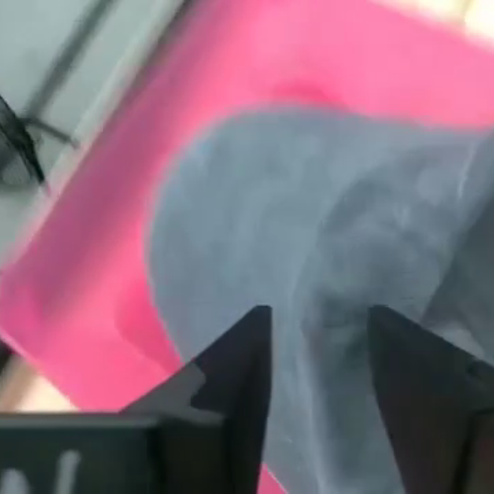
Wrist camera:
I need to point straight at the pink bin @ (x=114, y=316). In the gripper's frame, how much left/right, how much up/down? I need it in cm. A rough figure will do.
Left: 9 cm; down: 5 cm.
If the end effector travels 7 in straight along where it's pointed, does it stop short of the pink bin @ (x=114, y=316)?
No.
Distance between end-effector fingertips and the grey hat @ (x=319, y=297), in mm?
~8 mm.
